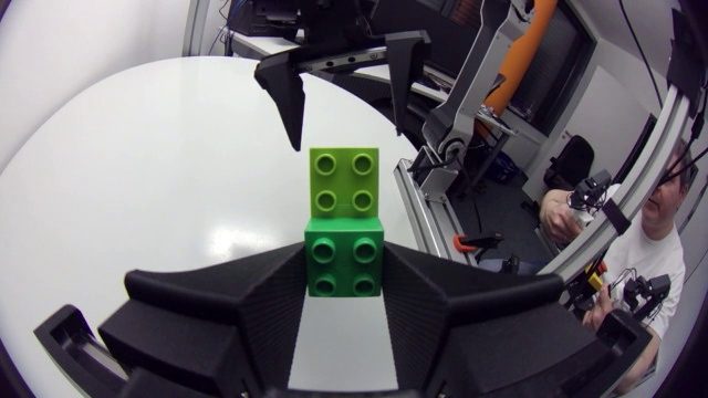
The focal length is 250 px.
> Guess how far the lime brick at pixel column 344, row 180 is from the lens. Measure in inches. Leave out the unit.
4.3
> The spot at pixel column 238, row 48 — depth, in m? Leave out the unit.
1.108
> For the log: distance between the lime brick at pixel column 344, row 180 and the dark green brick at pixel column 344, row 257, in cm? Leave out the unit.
3.3
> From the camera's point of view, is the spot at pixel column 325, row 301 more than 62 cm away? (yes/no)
no
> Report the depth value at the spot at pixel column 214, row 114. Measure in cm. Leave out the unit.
47.2
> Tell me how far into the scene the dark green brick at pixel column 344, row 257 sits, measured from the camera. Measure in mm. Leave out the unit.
94
